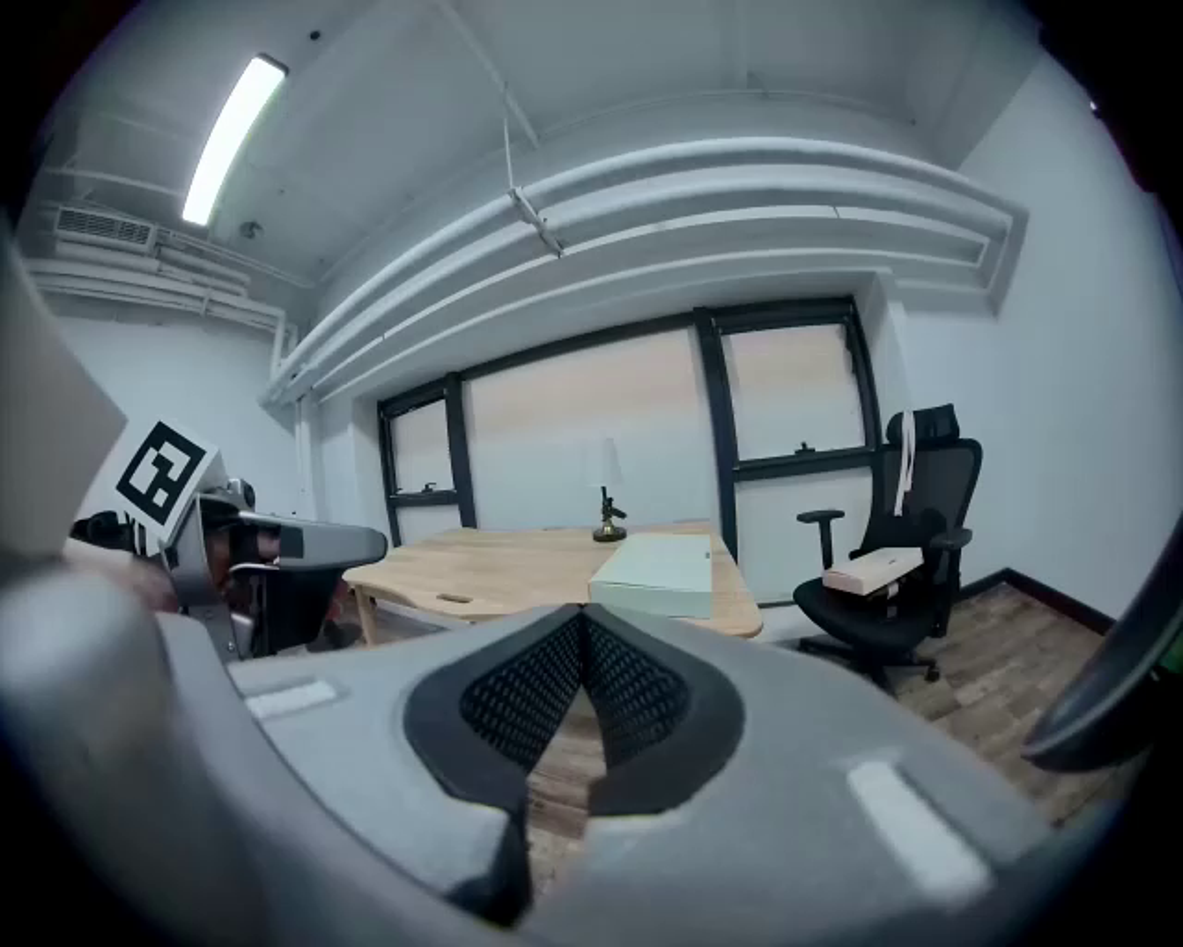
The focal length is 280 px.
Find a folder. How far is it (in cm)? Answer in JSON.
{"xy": [657, 572], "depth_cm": 53.3}
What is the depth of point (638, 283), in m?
1.12
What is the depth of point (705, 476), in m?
1.40
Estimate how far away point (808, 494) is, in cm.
123.6
